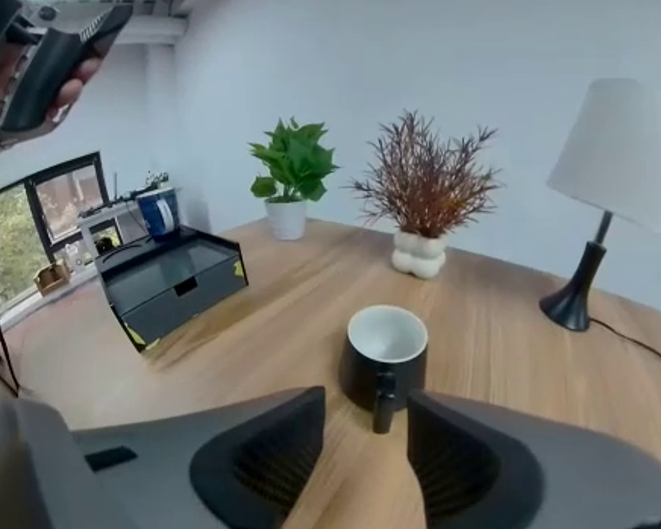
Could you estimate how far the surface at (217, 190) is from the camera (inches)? 81.5 in
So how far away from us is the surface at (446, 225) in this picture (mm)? 325 mm
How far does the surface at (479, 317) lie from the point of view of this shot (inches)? 11.0 in
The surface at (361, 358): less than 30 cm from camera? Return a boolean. True
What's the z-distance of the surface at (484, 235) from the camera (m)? 0.807 m
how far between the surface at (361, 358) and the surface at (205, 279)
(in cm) 25.8 cm
